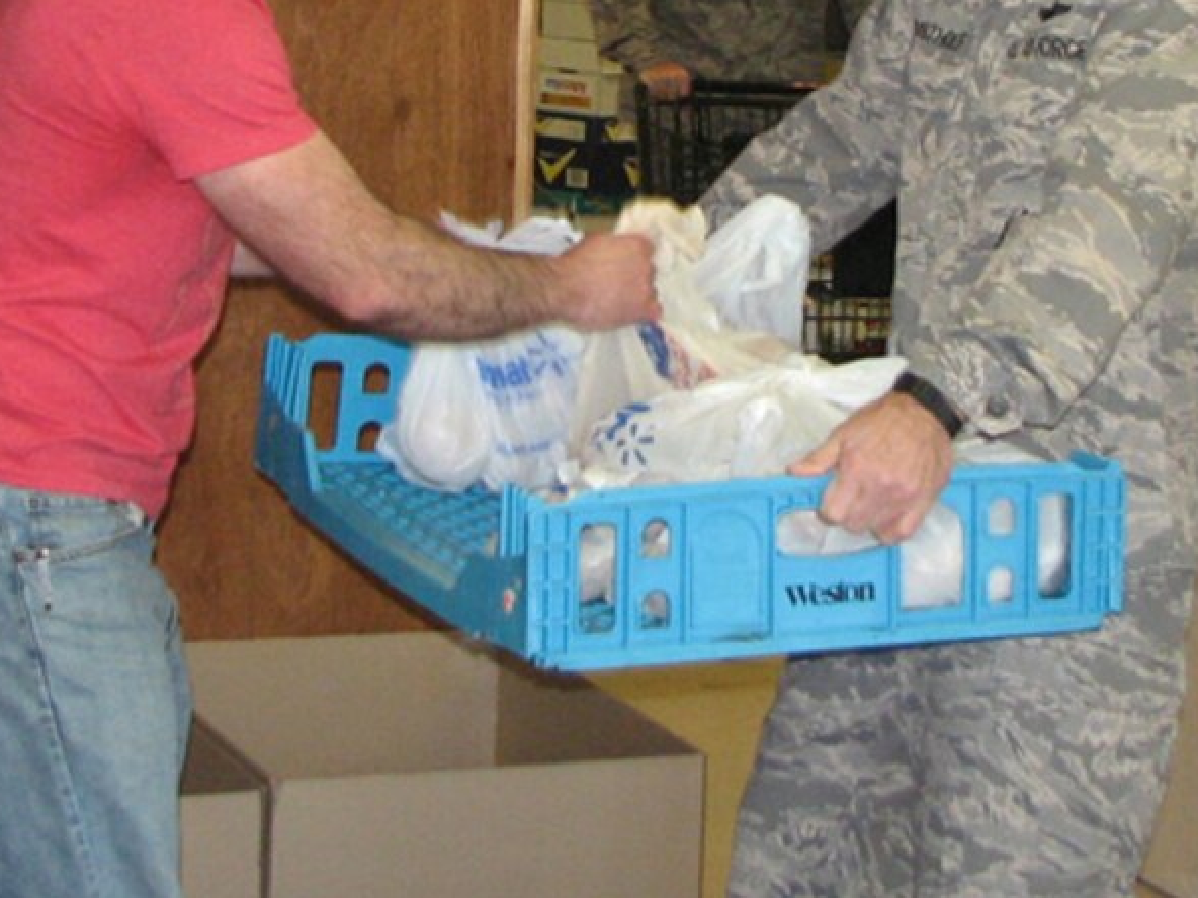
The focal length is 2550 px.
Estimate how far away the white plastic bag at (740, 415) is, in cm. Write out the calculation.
Endpoints: (580, 469), (893, 385)
Real size ≈ 28.1 cm
Size in pixels = √((893 − 580)² + (469 − 385)²) = 324 px
Depth = focal length × real size ÷ size in pixels = 2550 × 28.1 ÷ 324 = 221.2 cm
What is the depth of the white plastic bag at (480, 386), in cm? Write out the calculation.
Endpoints: (454, 217), (454, 492)
Real size ≈ 27.3 cm
Size in pixels = 492 − 217 = 275 px
Depth = focal length × real size ÷ size in pixels = 2550 × 27.3 ÷ 275 = 253.1 cm
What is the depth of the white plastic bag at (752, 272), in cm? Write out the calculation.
Endpoints: (768, 194), (768, 338)
Real size ≈ 15.0 cm
Size in pixels = 338 − 194 = 144 px
Depth = focal length × real size ÷ size in pixels = 2550 × 15.0 ÷ 144 = 265.6 cm
